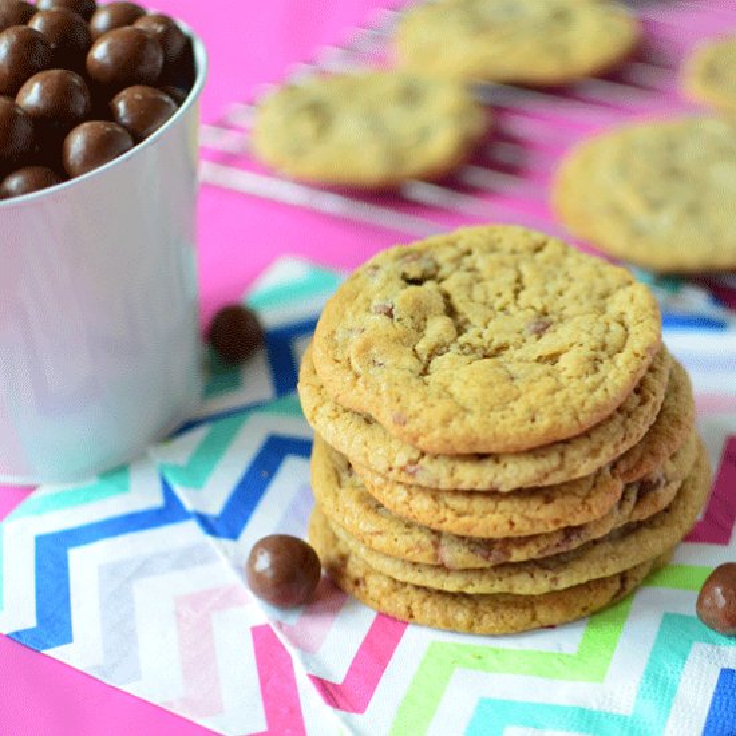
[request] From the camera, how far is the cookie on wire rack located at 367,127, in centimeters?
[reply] About 58.1 centimeters from the camera.
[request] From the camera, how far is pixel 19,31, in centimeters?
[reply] About 41.8 centimeters from the camera.
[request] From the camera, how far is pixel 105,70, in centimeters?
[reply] About 42.6 centimeters from the camera.
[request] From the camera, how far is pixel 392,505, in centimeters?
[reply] About 38.4 centimeters from the camera.
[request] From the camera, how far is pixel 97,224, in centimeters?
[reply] About 41.4 centimeters from the camera.
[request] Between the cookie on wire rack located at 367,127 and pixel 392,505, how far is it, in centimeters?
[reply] Approximately 23.0 centimeters.
